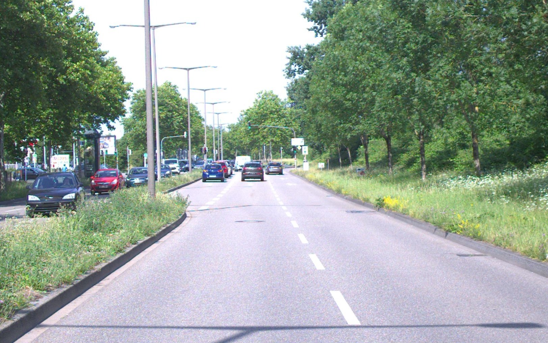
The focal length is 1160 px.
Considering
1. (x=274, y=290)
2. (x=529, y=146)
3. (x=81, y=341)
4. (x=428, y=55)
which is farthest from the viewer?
(x=529, y=146)

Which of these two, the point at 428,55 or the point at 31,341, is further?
the point at 428,55

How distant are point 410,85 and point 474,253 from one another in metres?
22.3

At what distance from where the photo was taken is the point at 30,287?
1216cm

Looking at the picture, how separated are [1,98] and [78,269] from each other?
4829cm

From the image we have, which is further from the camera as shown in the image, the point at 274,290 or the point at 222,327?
the point at 274,290

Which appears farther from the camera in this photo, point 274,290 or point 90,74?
point 90,74

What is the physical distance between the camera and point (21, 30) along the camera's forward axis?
53934 mm

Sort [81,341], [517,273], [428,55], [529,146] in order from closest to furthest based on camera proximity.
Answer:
[81,341], [517,273], [428,55], [529,146]

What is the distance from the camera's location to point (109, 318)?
11.8 metres

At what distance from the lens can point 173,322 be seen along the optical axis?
37.3ft

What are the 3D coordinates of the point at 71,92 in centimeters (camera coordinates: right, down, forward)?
(-1229, -471, 7008)

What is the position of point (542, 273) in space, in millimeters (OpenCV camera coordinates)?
(3872, 1463, 16728)

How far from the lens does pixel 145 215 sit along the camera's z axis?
993 inches

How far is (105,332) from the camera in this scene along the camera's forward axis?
1073 cm

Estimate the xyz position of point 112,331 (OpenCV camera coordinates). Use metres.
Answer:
(-1.49, 1.47, 10.70)

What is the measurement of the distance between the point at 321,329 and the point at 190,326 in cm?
126

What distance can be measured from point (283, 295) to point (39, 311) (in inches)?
141

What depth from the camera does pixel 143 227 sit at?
75.3 ft

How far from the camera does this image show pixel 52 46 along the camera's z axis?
56882mm

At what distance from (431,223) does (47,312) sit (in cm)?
1852

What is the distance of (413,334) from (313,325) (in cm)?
105

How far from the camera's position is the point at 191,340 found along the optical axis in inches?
405
